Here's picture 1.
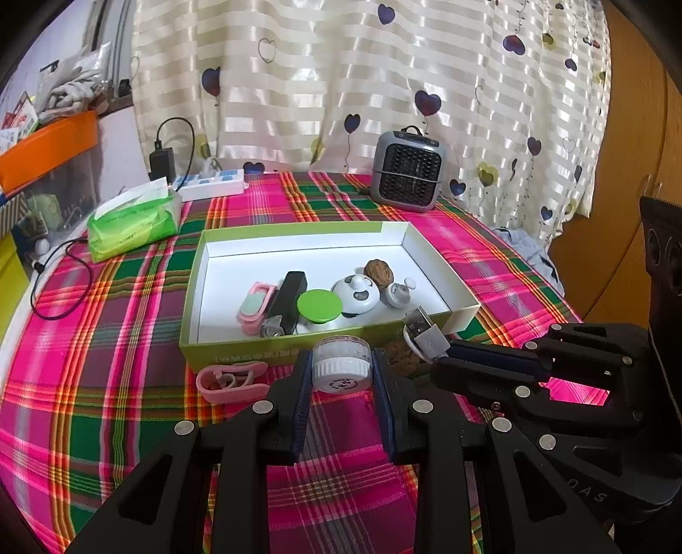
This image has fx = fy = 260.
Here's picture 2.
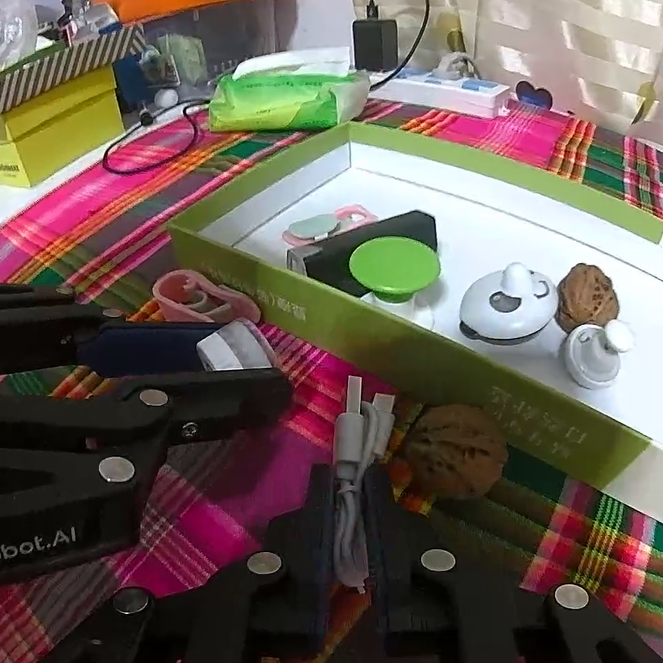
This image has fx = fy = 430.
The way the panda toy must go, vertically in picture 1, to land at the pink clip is down.
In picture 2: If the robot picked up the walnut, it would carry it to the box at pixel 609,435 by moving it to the right in the frame.
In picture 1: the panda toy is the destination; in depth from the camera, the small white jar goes farther
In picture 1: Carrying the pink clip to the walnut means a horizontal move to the right in the frame.
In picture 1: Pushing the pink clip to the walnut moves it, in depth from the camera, farther
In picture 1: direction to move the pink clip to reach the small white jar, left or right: right
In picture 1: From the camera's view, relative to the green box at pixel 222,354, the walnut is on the right.
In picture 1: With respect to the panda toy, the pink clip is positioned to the left in the frame.
